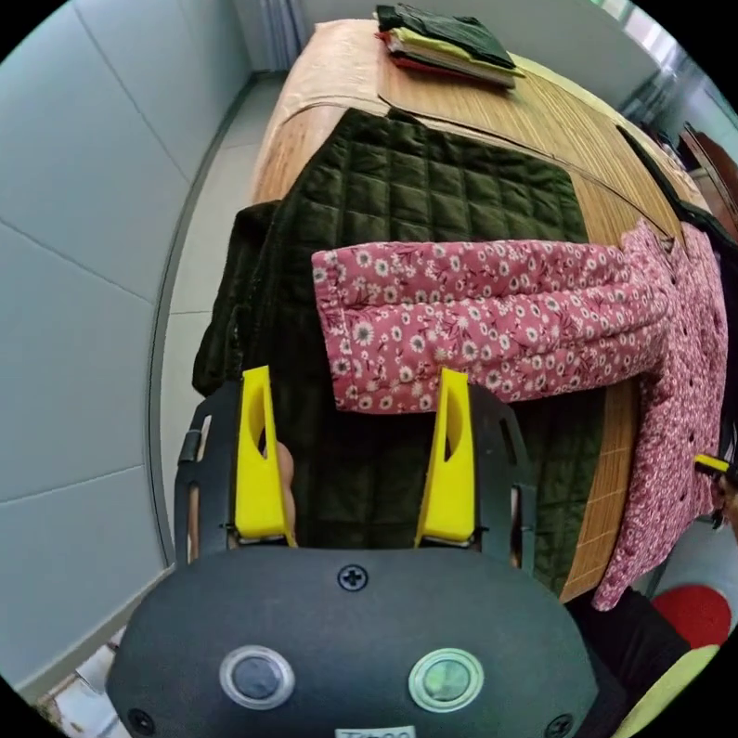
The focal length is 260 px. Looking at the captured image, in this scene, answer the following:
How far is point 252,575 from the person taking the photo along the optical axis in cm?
4.3

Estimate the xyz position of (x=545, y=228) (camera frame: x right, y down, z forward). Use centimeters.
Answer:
(21.4, -16.8, 25.0)

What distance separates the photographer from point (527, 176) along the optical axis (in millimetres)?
257

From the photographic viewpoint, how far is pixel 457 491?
0.233 feet

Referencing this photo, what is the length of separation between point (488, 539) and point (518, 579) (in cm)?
1.6

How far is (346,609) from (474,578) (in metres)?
0.029

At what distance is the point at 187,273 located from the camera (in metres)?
0.717

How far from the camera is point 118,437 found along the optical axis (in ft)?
1.502

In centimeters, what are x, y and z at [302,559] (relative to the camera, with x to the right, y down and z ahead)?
(-1.4, 4.2, 4.7)

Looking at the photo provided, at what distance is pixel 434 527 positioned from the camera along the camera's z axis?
6.2 cm

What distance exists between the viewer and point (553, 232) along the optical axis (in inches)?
9.84

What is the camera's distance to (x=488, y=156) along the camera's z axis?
9.93 inches

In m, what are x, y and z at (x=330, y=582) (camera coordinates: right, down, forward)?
(-0.007, 0.045, 0.044)

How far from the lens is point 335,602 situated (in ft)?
0.132
